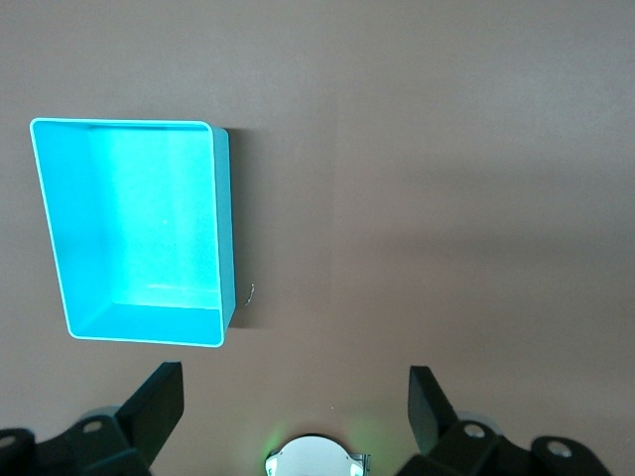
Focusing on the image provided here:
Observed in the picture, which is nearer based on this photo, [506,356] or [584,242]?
[584,242]

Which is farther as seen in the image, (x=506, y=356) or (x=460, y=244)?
(x=506, y=356)

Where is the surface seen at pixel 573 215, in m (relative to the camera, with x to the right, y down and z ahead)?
(0.389, -0.041, 0.586)

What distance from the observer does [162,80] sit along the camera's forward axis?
22.09 inches

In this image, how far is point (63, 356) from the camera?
2.337 feet

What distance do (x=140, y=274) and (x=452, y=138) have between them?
0.551 meters

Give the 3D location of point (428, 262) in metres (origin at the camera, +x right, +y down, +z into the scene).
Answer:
(0.173, 0.032, 0.621)

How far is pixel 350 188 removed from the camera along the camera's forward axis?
0.593 m

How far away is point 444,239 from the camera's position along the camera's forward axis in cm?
60.8

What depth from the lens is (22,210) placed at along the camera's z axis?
2.071 feet

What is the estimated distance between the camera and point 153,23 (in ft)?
1.770

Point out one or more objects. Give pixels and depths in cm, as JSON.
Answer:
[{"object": "bin", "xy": [223, 229], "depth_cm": 57.8}]

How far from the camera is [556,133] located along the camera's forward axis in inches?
21.78

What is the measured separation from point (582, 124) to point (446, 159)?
196 millimetres

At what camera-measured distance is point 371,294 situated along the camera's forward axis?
0.642 m

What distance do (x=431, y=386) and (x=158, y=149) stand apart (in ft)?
1.890

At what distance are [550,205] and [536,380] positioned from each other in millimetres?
314
